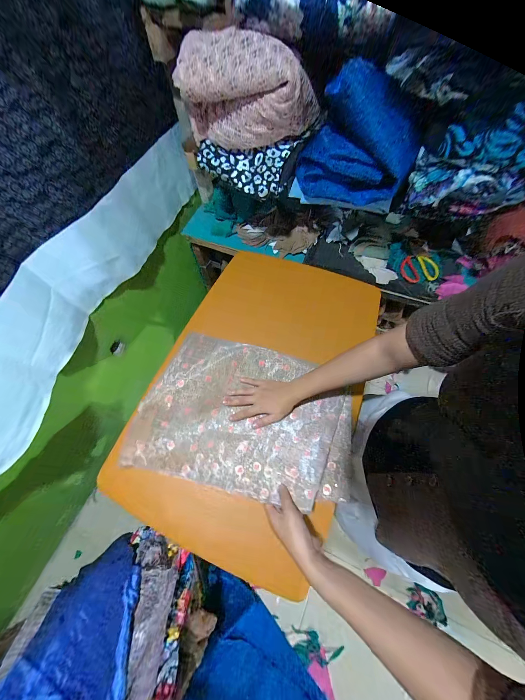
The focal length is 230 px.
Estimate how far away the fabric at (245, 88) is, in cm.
53.8
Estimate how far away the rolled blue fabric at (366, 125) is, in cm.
53.7
